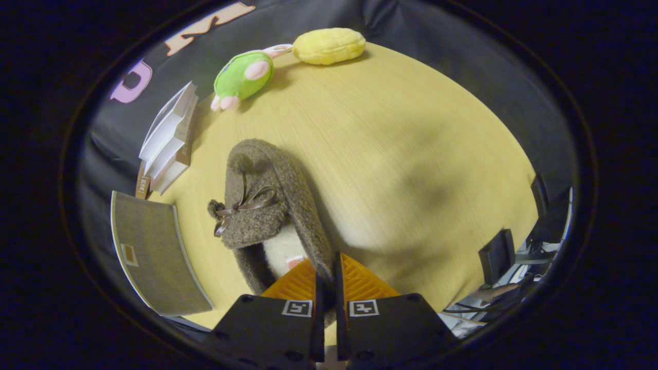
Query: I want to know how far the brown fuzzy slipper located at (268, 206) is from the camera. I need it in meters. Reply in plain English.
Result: The brown fuzzy slipper located at (268, 206) appears at a camera distance of 0.138 meters.
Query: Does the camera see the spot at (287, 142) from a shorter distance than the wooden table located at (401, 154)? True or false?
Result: false
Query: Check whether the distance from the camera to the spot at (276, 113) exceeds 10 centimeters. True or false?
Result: true
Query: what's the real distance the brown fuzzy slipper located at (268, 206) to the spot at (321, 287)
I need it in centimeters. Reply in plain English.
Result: The brown fuzzy slipper located at (268, 206) and the spot at (321, 287) are 8.7 centimeters apart.
